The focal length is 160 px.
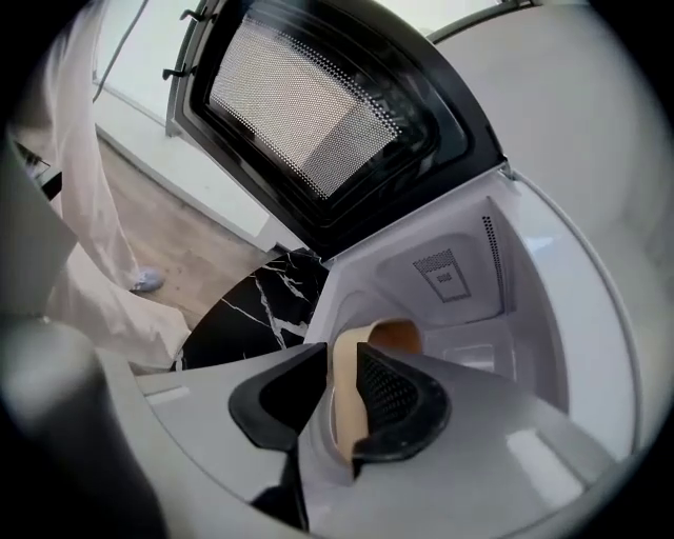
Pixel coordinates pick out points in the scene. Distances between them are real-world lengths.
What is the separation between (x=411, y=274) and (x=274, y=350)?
0.216m

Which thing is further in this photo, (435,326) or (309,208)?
(435,326)

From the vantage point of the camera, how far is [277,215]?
0.202 metres

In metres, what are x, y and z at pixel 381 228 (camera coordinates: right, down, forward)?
(0.047, -0.039, 0.170)

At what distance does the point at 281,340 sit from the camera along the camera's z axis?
172 millimetres

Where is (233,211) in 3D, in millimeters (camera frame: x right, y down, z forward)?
(-556, -280, 718)

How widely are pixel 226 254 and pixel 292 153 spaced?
2.628 feet

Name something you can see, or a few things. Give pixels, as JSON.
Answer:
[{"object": "tan food container", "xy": [396, 338]}, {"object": "microwave door", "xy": [315, 115]}]

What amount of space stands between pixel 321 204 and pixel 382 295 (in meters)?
0.163

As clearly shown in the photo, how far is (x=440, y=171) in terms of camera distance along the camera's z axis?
0.351 ft

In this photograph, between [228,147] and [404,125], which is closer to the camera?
[404,125]

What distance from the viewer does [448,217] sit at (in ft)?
0.411

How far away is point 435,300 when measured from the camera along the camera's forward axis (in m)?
0.273

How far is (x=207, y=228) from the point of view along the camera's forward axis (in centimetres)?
69.1

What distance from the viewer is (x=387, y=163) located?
0.128 m

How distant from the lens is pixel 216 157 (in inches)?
6.23

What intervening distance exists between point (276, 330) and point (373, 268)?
0.143 meters

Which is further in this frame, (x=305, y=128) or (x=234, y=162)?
(x=234, y=162)
